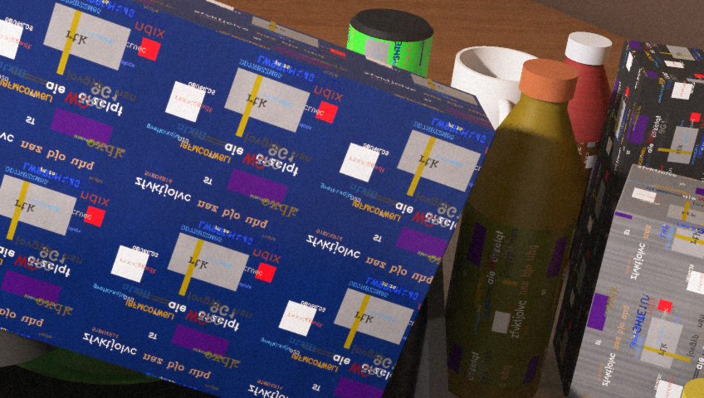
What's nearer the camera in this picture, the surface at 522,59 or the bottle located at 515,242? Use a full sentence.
Comparing the surface at 522,59 with the bottle located at 515,242, the nearer to the camera is the bottle located at 515,242.
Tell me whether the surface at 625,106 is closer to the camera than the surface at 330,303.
No.
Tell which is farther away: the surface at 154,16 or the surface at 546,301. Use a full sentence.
Between the surface at 154,16 and the surface at 546,301, the greater distance from the camera belongs to the surface at 546,301.
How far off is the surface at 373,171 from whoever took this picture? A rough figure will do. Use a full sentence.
The distance between the lens and the surface at 373,171 is 0.52 m.
